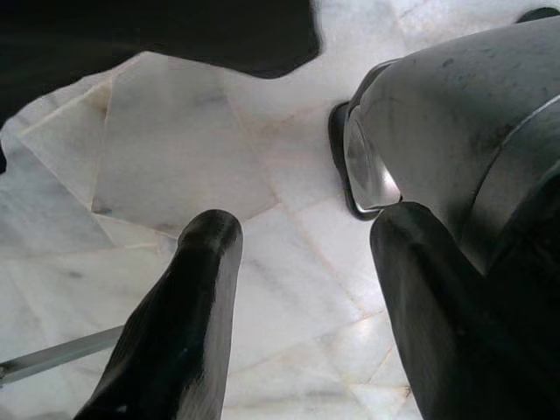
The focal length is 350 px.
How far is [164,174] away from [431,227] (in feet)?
1.864

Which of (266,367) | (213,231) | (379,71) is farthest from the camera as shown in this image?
(266,367)

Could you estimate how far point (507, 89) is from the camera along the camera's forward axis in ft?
0.310

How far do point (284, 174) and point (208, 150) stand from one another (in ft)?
0.430

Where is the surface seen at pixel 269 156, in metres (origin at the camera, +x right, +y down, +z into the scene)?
(-0.019, -0.090, 0.574)

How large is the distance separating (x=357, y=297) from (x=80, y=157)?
0.556 m

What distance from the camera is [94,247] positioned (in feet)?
2.173

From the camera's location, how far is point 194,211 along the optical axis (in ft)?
2.027

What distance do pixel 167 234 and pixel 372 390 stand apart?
1.782 ft

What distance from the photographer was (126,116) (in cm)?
57.0

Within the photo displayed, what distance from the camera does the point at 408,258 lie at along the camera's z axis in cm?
8.1

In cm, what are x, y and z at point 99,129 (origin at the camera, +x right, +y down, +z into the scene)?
(-30.1, -13.6, 58.1)

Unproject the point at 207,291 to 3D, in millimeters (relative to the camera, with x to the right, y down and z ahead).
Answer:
(-14, 15, 67)

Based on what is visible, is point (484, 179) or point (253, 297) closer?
point (484, 179)

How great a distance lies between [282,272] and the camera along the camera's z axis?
65.2 centimetres

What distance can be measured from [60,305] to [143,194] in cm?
32.2

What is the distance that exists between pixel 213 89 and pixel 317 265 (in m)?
0.348

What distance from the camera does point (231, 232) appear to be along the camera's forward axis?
0.096 m

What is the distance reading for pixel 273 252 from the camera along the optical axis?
63.8 centimetres

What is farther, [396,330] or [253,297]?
[253,297]

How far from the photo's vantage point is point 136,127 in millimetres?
574

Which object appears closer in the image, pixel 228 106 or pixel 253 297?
pixel 228 106

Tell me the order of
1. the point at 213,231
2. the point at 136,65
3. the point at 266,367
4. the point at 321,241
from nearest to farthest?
the point at 213,231
the point at 136,65
the point at 321,241
the point at 266,367
